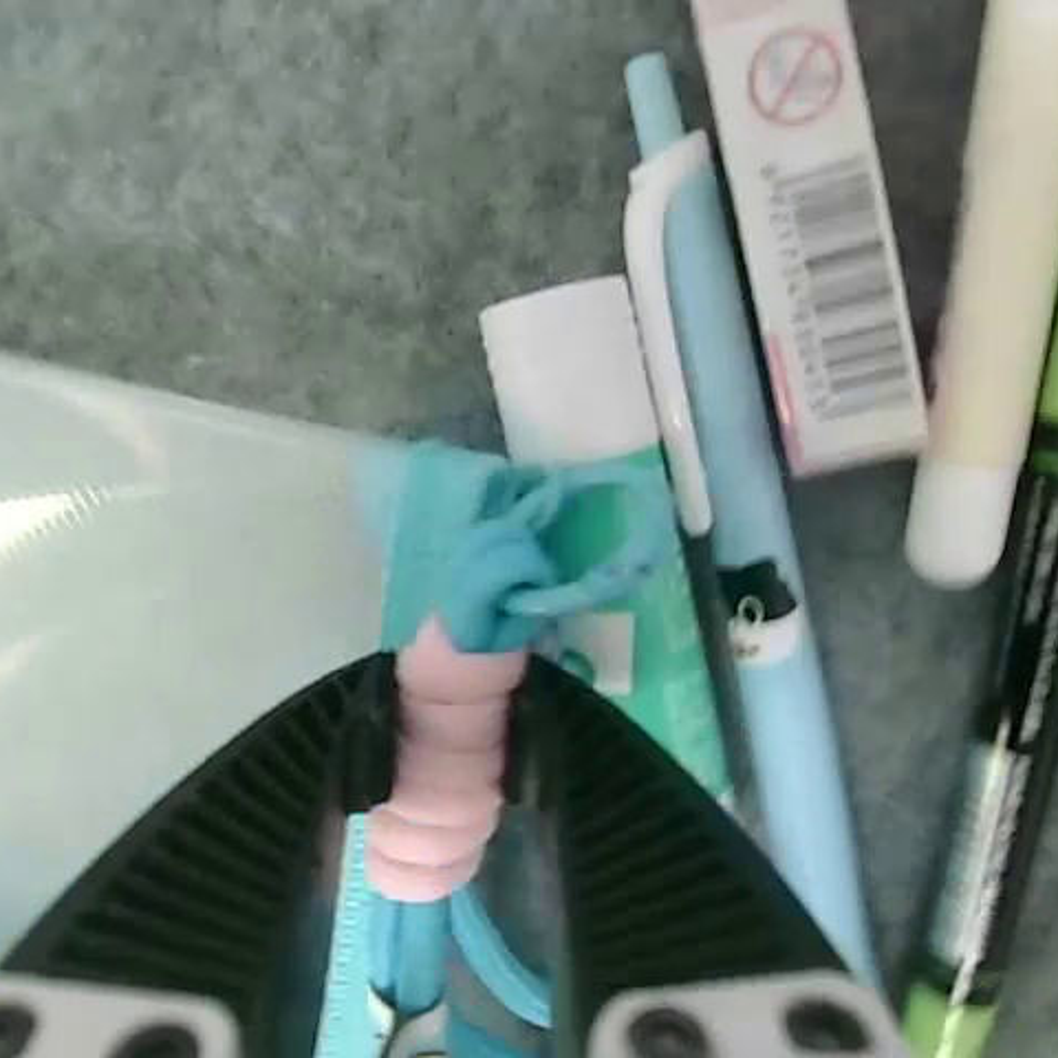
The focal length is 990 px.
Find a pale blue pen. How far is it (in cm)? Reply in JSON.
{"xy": [741, 571], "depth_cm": 13.7}
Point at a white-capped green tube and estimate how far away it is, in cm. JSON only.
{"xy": [611, 552], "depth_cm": 13.4}
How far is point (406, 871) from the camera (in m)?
0.13
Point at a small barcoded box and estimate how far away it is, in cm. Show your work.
Pixel: (829, 219)
Endpoints: (742, 240), (889, 211)
Size in the image = √((889 - 742)² + (240 - 211)²) = 150 px
True size ≈ 1.8 cm
Depth = focal length × true size / size in the image = 990 × 1.8 / 150 = 11.9 cm
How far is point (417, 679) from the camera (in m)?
0.12
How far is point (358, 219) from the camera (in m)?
0.15
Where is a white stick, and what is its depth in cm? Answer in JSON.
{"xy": [1017, 265], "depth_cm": 12.3}
